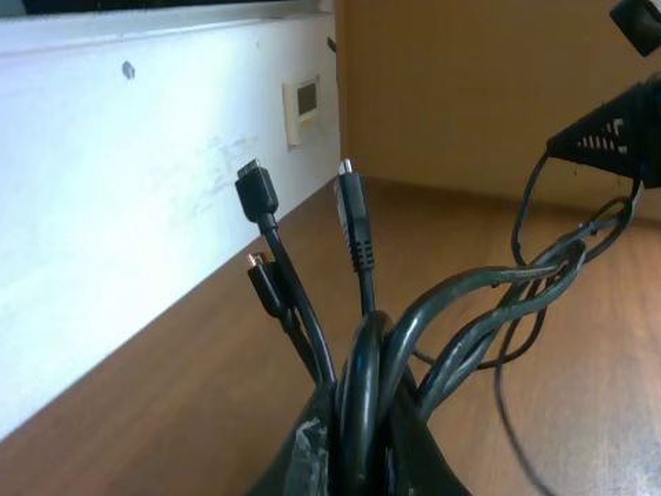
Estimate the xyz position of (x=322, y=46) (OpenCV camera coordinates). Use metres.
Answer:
(-0.014, -0.433, 0.962)

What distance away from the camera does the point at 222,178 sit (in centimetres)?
75.2

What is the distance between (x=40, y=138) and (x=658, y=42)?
558mm

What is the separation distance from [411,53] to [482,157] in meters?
0.277

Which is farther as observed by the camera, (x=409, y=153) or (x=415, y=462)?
(x=409, y=153)

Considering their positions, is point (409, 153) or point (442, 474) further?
point (409, 153)

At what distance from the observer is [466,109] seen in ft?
3.116

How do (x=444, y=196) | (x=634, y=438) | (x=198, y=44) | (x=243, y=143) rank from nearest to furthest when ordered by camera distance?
1. (x=634, y=438)
2. (x=198, y=44)
3. (x=243, y=143)
4. (x=444, y=196)

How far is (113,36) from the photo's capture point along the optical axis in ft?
1.775

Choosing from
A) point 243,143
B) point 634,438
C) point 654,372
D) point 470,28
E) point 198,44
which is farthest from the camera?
point 470,28

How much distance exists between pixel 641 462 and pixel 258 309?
51.0cm

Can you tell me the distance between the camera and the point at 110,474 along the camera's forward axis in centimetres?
46.3

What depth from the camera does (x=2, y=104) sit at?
450 mm

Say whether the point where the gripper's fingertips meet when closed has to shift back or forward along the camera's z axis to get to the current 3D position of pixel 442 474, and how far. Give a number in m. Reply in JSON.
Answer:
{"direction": "back", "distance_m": 0.037}

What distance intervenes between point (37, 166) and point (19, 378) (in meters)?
0.232

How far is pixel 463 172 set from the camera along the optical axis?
1019mm

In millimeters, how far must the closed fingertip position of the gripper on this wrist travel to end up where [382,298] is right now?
599

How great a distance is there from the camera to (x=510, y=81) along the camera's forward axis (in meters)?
0.882

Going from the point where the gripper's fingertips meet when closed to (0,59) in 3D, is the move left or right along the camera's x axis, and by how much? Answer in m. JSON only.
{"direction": "left", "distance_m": 0.316}

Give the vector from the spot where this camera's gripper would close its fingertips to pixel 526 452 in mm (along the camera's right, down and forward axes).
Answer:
(195, 177, 347)

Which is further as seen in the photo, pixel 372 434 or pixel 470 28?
pixel 470 28

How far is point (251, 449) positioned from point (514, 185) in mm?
790

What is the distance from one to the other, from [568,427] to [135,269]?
571mm

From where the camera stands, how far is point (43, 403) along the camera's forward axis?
545 millimetres

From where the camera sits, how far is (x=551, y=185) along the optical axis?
933 mm

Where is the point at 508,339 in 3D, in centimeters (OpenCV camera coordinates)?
(24.2, 12.4, 58.5)

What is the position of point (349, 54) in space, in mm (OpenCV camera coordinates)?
(45, -443, 1022)
